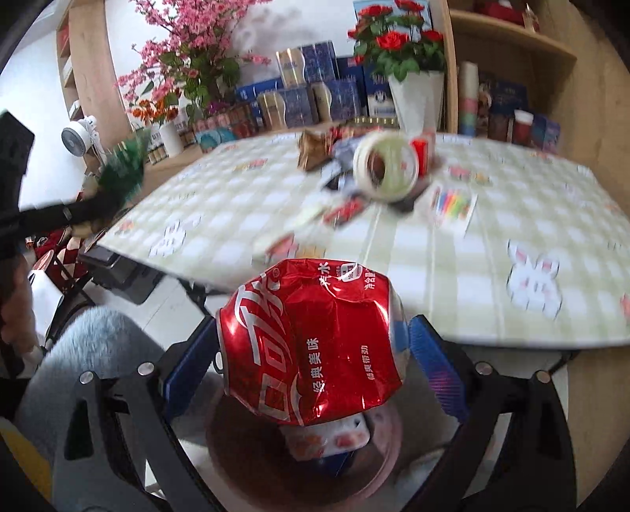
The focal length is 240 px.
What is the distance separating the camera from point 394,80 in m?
0.51

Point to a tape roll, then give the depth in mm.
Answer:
(386, 165), 262 mm

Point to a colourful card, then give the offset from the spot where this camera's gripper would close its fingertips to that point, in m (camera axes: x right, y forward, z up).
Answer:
[453, 204], offset (0.174, 0.141, 0.097)

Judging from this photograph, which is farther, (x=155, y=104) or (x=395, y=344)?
(x=155, y=104)

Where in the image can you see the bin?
(252,464)

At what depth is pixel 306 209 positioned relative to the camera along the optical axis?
0.32m

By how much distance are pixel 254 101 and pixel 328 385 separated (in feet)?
3.59

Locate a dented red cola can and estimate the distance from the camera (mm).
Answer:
(310, 343), 110 mm

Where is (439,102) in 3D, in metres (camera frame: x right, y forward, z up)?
(0.345, 0.517, 0.420)

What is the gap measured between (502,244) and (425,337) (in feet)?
0.66

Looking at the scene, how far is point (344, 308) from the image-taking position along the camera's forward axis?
115mm

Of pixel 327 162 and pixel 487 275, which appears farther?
pixel 327 162

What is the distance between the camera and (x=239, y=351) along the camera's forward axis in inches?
3.75

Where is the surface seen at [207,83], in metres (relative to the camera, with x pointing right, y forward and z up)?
(-0.507, 0.852, 0.795)

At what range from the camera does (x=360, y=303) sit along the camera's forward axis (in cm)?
11.5

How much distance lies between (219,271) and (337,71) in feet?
2.77

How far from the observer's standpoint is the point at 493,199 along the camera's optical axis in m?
0.27

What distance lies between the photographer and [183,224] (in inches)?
14.16

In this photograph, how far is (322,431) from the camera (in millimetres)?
391

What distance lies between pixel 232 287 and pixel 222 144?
72.1 centimetres
